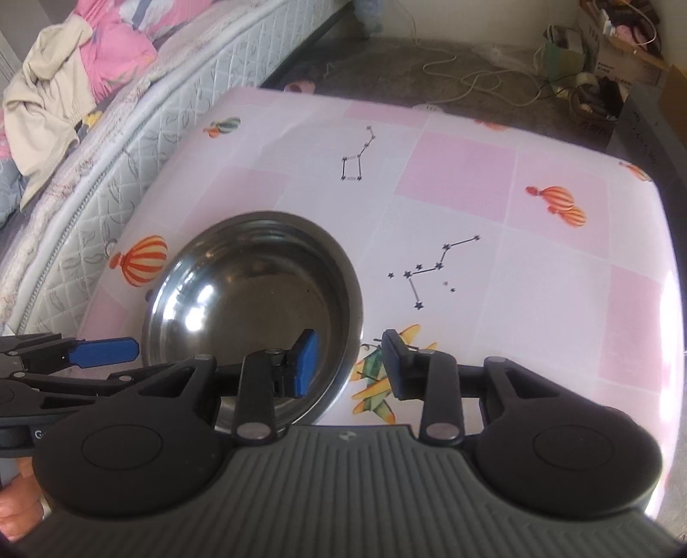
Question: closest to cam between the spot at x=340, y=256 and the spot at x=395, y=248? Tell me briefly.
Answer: Should be the spot at x=340, y=256.

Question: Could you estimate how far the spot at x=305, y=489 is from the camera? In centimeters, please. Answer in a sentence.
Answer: Its depth is about 4.1 centimetres.

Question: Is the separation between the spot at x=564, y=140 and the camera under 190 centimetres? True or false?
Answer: True.

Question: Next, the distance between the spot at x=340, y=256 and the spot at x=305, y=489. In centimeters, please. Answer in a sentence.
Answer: I'd say 16.3 centimetres.

